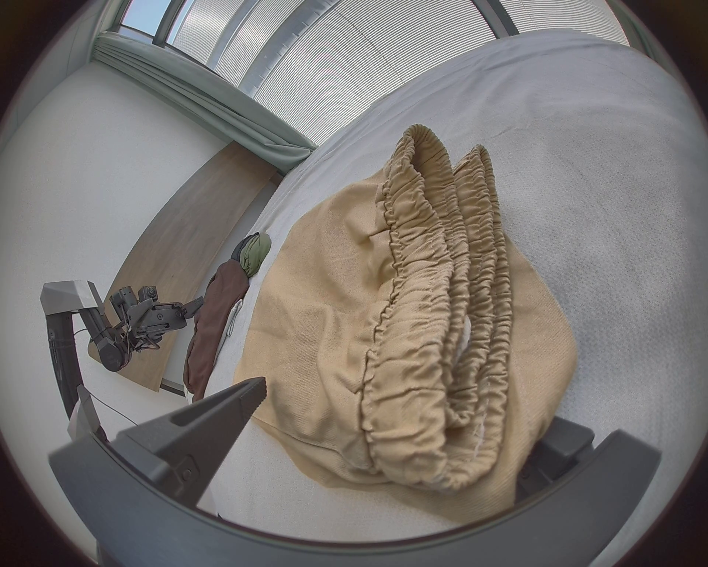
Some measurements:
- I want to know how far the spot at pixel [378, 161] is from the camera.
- Somewhere near 245 mm.
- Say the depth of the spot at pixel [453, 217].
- It's roughly 80 mm from the lens.
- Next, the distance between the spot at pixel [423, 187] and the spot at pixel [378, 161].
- roughly 210 mm
